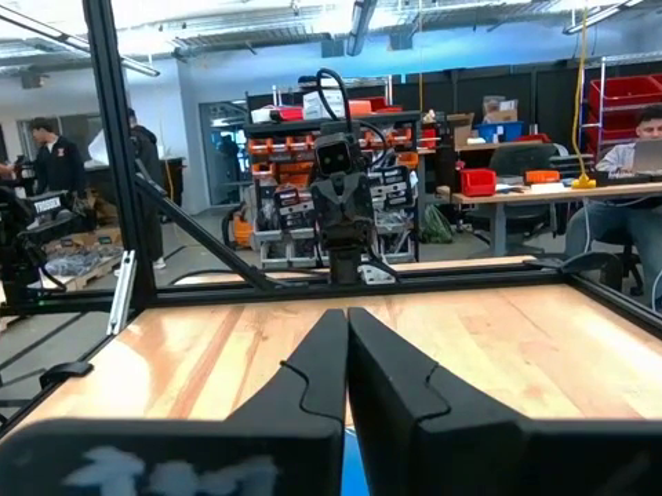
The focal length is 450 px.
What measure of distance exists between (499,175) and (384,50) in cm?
280.8

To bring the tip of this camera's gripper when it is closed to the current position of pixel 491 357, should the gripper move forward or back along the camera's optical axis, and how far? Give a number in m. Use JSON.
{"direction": "forward", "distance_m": 0.423}

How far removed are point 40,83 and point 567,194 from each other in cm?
530.1

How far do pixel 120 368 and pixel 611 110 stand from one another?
4037mm

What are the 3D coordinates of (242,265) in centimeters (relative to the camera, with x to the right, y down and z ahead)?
(-15.7, 3.0, 77.1)

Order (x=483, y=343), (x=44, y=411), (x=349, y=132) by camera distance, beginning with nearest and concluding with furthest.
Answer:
(x=44, y=411) < (x=483, y=343) < (x=349, y=132)

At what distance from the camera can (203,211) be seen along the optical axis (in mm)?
5176

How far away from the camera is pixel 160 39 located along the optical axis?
482.1cm

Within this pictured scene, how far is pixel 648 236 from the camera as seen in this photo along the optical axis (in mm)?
2601

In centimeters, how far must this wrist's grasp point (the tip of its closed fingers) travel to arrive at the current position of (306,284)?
67.7

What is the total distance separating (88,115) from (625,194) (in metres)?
5.018

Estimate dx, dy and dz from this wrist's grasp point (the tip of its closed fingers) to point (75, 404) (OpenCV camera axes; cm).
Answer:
(-28.9, 15.6, 36.6)

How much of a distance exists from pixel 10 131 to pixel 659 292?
610.5cm

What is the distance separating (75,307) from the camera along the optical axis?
0.771 m

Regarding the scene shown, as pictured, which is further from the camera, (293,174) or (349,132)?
(293,174)

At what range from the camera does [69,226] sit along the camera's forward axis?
0.816m

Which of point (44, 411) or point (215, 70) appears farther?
point (215, 70)

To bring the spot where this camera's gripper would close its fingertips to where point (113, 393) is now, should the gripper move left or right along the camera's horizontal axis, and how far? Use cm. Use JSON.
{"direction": "left", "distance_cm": 25.4}

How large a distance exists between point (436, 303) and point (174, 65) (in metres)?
5.278

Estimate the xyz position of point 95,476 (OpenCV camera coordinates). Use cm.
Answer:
(-1.9, 1.8, 3.4)

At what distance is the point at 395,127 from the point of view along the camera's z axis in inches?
95.29

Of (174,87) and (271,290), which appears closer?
(271,290)

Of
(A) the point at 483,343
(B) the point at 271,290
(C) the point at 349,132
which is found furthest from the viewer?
(B) the point at 271,290

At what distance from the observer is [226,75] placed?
5.122 meters

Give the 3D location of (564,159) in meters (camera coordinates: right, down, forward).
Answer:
(1.332, -0.509, 2.629)

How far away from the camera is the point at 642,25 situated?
4.706m

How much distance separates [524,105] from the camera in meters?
4.432
